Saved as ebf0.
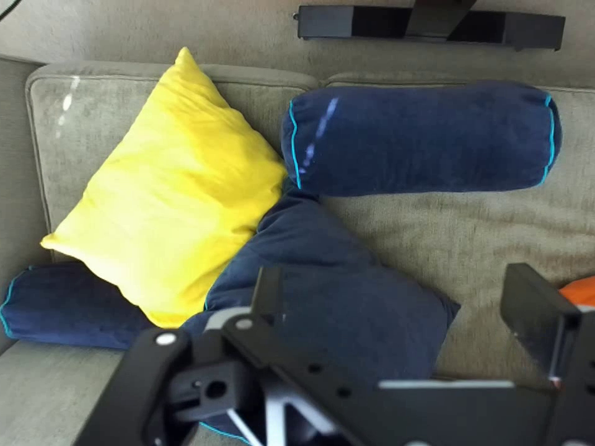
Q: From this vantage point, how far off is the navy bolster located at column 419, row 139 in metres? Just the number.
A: 0.671
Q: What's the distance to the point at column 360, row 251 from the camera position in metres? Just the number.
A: 0.759
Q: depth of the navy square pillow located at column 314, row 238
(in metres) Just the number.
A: 0.720
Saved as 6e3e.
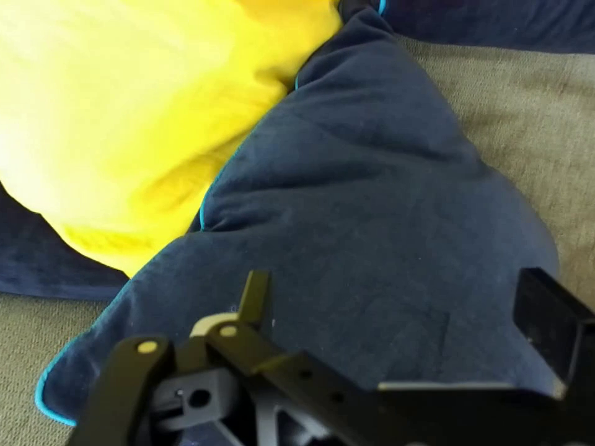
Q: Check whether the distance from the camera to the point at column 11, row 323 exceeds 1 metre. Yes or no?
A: no
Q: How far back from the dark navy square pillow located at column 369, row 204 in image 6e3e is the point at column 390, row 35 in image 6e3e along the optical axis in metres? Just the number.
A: 0.075
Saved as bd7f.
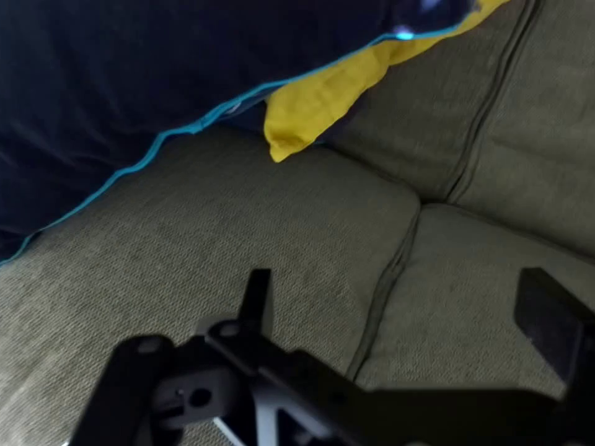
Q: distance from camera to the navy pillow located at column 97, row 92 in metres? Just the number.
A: 0.277
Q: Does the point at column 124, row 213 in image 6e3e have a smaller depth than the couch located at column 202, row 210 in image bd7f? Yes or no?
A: yes
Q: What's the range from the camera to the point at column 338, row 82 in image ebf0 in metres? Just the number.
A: 0.857
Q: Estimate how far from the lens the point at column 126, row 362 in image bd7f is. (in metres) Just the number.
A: 0.102
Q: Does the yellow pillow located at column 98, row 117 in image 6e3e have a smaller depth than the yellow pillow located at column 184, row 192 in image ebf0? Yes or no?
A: yes
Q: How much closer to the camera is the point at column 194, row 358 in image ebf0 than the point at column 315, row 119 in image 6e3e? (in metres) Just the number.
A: 0.237
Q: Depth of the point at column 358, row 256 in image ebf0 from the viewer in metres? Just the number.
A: 0.744
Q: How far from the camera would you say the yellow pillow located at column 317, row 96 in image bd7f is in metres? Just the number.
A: 0.404
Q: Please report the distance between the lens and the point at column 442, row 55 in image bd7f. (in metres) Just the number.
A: 0.513
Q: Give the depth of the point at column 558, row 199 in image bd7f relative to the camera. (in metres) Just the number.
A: 0.512
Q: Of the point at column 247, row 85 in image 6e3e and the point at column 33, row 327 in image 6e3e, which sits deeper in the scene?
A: point at column 33, row 327 in image 6e3e
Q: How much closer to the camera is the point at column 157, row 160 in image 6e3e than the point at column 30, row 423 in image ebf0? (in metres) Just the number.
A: 0.407
